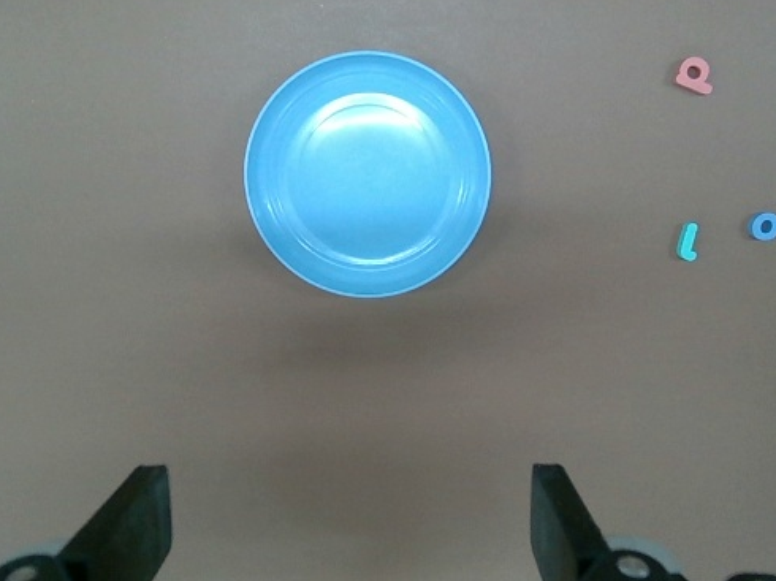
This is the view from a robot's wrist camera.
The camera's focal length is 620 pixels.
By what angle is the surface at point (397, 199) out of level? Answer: 2 deg
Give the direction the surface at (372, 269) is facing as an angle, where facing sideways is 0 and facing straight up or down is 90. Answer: 60 deg
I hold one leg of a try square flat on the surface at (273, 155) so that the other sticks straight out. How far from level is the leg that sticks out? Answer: 65 deg
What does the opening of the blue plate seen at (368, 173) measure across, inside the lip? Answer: 18.5 cm
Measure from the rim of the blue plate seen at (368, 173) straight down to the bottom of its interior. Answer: 1.8 cm
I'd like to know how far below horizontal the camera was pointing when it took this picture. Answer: 75 deg
